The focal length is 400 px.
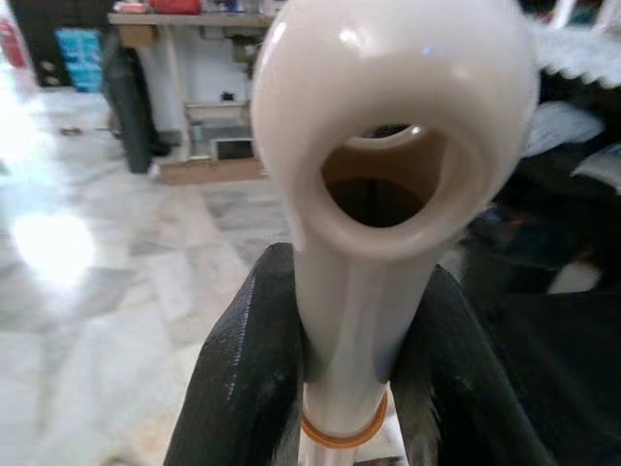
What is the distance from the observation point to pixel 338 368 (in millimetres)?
72

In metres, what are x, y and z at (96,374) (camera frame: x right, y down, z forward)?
(-0.524, 0.347, 0.948)

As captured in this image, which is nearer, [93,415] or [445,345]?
[445,345]

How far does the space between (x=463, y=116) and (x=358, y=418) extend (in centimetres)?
7.2

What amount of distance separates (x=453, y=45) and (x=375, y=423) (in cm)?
8.6

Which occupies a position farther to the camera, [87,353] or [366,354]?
[87,353]

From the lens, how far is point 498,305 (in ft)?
2.946

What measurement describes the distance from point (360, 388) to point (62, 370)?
111.4 cm

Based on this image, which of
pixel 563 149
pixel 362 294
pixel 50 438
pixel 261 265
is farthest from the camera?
pixel 563 149

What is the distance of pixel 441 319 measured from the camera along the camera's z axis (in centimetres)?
7.0

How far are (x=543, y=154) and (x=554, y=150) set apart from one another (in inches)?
1.09

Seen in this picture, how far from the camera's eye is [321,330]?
2.61 inches

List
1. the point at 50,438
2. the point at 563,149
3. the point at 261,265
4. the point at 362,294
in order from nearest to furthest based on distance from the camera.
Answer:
the point at 362,294 < the point at 261,265 < the point at 50,438 < the point at 563,149

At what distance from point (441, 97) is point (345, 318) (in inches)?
1.37

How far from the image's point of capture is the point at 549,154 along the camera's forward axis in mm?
1065

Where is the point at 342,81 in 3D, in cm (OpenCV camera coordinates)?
(0.3, -1.9, 4.9)

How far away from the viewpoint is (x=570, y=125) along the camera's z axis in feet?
3.615

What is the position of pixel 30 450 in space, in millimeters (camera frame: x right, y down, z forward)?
(-581, 452, 812)

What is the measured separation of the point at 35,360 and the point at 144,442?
1.256 feet

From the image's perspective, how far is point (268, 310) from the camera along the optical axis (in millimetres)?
69

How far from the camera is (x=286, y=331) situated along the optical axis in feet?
0.219

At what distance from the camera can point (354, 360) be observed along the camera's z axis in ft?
0.229
